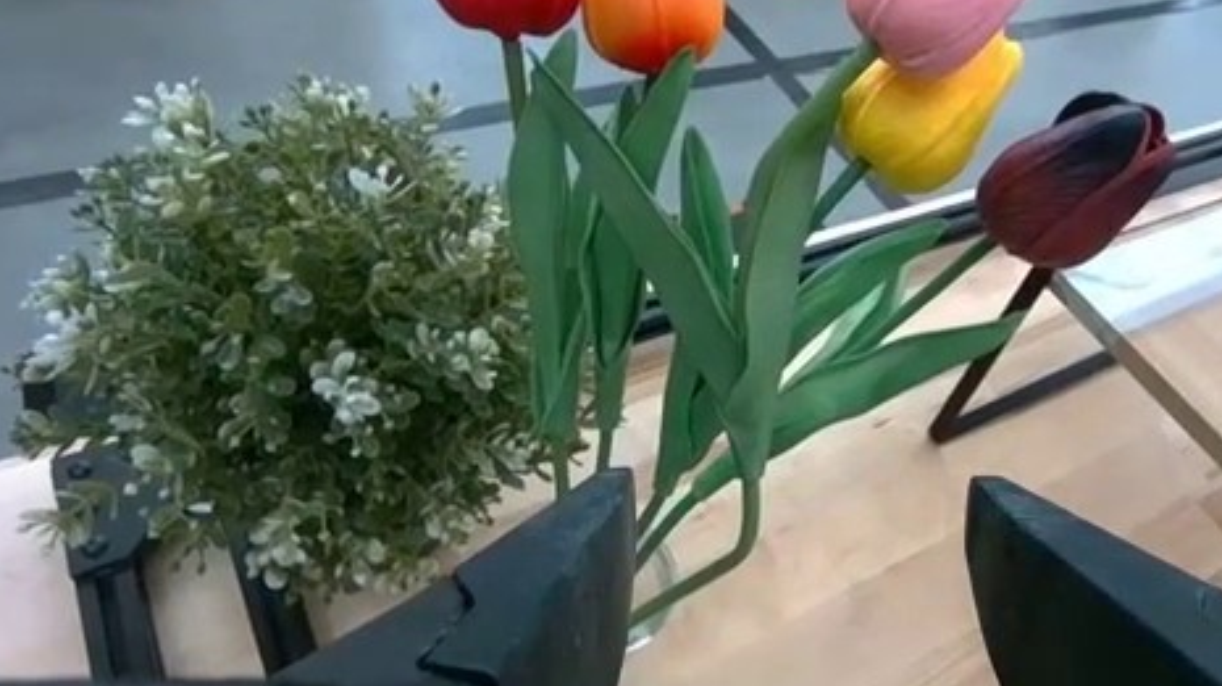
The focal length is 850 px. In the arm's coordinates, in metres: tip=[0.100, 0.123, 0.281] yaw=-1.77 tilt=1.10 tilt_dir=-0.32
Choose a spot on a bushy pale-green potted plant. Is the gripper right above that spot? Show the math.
Bushy pale-green potted plant: pixel (285, 390)
Going straight down, the gripper lands: below the image
Offset right in the image ≈ -0.117 m
Offset up in the image ≈ 0.101 m
Image right, in the arm's axes = (cos(yaw), sin(yaw)) = (cos(-1.77), sin(-1.77)) = (-0.198, -0.980)
Image up, in the arm's axes = (-sin(yaw), cos(yaw)) = (0.980, -0.198)
Move = offset right * image right + offset up * image up = -0.117 * (-0.198, -0.980) + 0.101 * (0.980, -0.198) = (0.122, 0.095) m
Goal = tip + move = (0.100, 0.123) + (0.122, 0.095) = (0.222, 0.218) m
Distance to move = sqrt(0.122^2 + 0.095^2) = 0.155 m
Lined up (within 0.02 m)? 0.155 >= 0.02, so no
